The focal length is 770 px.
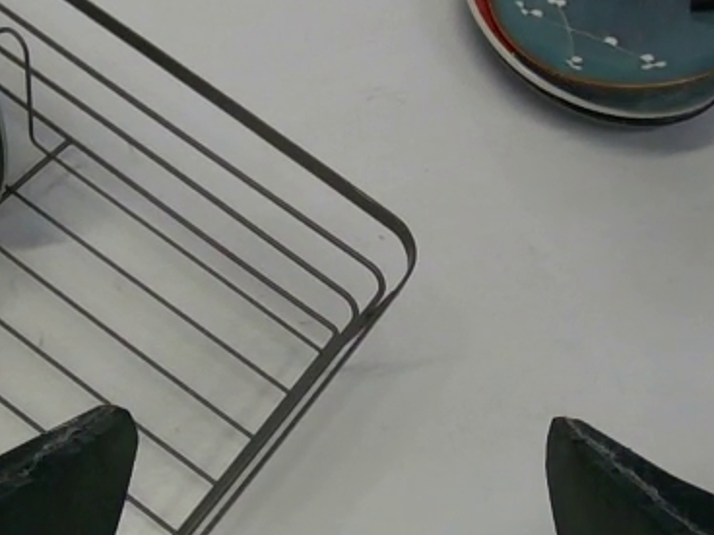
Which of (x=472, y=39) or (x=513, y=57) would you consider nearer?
(x=513, y=57)

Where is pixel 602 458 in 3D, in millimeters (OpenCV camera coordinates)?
(38, 29, 114)

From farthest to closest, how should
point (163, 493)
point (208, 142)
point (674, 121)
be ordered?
point (674, 121), point (208, 142), point (163, 493)

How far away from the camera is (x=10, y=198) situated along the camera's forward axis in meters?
0.443

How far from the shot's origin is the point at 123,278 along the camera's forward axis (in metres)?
0.432

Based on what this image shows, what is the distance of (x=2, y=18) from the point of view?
19.98 inches

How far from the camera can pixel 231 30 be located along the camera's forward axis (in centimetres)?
54.0

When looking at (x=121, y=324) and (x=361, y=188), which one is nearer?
(x=121, y=324)

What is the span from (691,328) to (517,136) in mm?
176

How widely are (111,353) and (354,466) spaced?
14.4cm

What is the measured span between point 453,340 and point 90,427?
1.114 ft

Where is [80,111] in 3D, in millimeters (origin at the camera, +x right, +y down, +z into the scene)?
(-171, -96, 483)

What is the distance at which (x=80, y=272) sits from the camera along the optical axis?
42.9 centimetres

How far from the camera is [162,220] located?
45.5cm

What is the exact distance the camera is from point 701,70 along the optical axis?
20.66 inches

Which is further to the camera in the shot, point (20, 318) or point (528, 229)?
point (528, 229)

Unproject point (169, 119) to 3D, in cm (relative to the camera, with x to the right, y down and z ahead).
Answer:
(-11.8, -9.3, 49.3)

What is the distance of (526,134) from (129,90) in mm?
269

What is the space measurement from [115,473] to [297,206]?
13.69 inches

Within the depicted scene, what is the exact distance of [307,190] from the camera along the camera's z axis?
0.486m

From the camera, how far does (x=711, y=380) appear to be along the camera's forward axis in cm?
47.3

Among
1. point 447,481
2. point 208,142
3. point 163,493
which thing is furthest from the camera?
point 208,142

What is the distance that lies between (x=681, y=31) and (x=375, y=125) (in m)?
0.227
